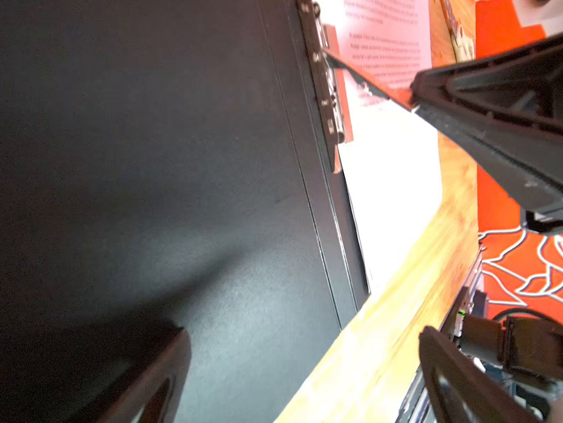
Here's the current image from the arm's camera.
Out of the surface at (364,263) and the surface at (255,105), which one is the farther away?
The surface at (364,263).

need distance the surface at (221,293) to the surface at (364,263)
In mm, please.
129 millimeters.

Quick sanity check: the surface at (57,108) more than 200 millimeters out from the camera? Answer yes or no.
No.

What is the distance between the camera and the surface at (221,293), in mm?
113 millimeters.

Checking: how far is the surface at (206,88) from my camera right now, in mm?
104 millimeters.

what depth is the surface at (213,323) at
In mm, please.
111 millimeters.

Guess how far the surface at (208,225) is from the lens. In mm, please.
107 millimeters.

